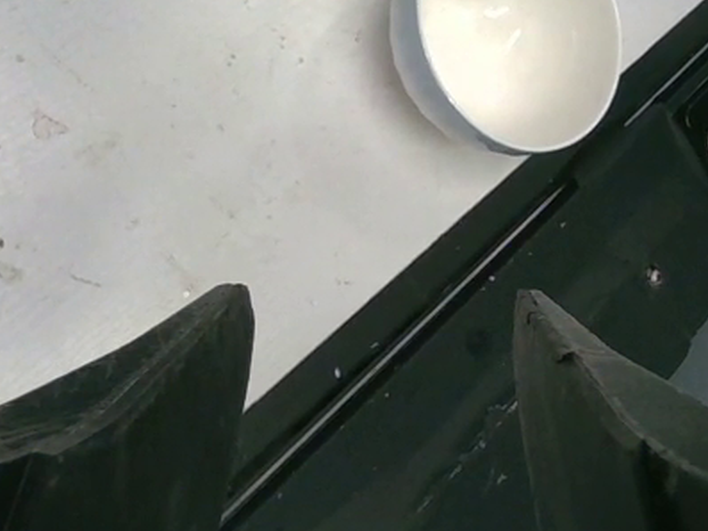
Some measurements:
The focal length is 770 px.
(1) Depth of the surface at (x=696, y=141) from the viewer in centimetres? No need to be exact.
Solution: Depth: 47 cm.
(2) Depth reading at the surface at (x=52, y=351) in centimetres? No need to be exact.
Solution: Approximately 32 cm.
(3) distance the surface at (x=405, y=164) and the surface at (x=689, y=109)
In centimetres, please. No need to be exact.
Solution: Close to 21 cm.
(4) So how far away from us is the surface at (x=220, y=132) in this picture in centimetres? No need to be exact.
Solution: I'd say 34 cm.
